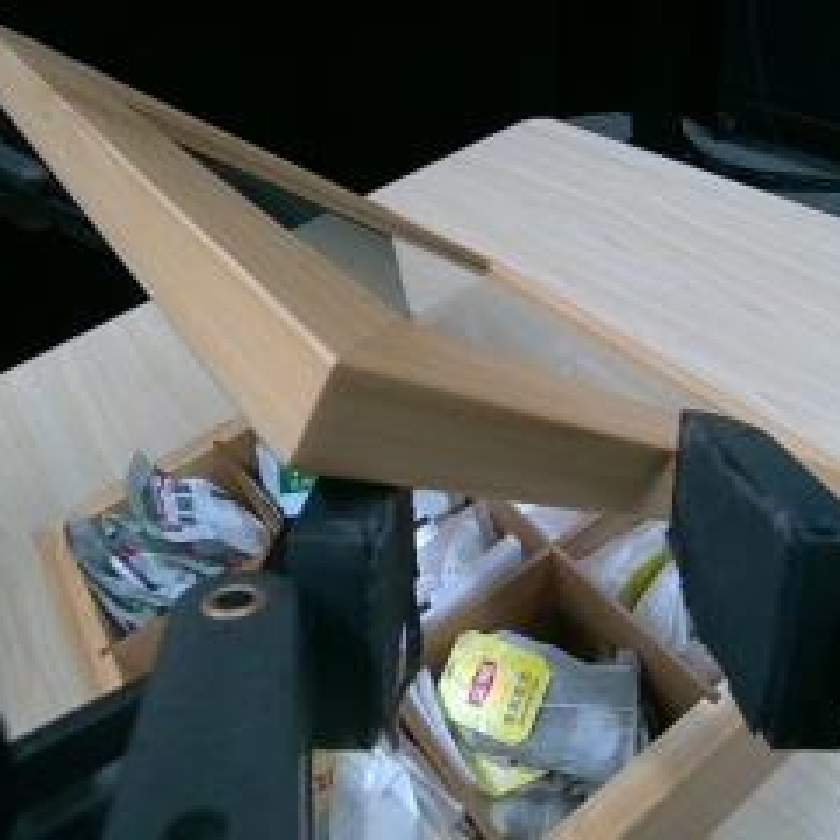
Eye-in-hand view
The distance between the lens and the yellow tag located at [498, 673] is 0.238m.
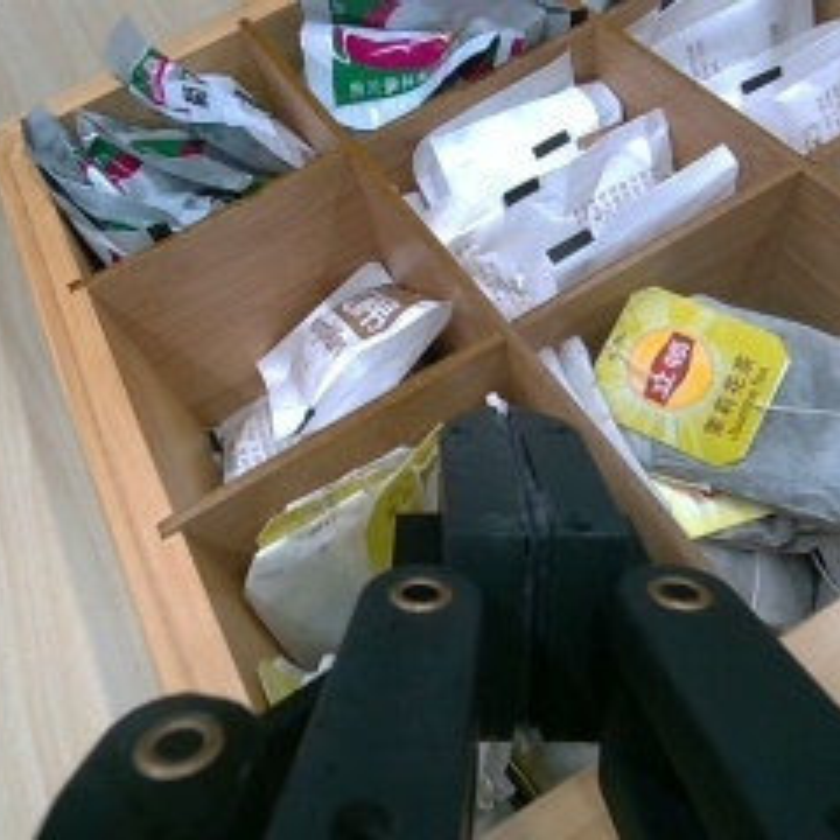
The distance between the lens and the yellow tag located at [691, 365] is 0.143m.
